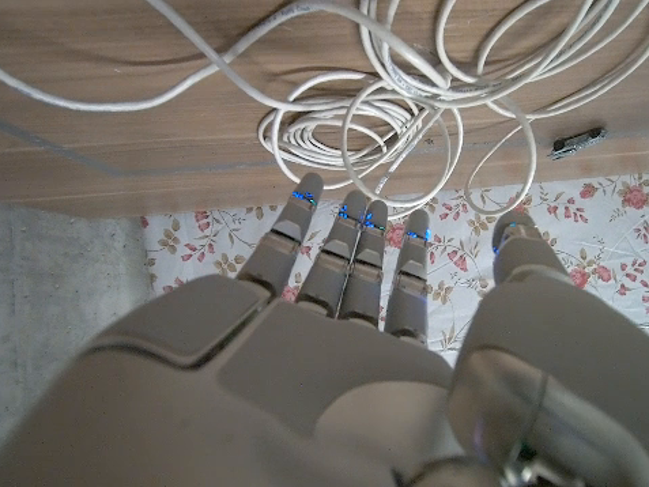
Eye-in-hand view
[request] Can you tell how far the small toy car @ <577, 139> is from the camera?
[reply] 38.5 cm.
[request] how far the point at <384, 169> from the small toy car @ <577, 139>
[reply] 28.4 cm.
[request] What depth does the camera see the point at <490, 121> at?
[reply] 34.2 cm.
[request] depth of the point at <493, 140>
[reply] 40.0 cm.
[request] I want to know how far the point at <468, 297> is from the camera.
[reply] 66.0 cm.
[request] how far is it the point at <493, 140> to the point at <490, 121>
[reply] 7.0 cm.
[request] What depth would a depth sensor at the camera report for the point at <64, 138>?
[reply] 35.2 cm.
